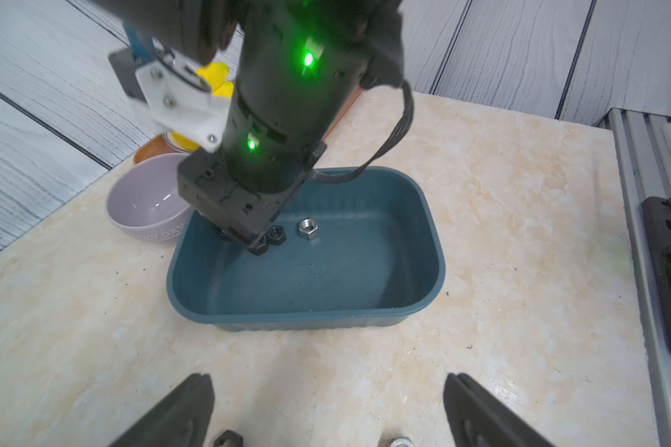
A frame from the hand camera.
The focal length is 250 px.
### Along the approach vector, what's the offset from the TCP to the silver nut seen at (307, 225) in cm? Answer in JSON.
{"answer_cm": 21.7}

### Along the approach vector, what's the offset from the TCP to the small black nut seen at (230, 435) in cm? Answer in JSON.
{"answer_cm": 4.7}

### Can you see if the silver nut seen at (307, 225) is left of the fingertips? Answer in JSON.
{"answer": true}

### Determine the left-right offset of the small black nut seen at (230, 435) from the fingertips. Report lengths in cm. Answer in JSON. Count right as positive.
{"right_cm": -7.0}

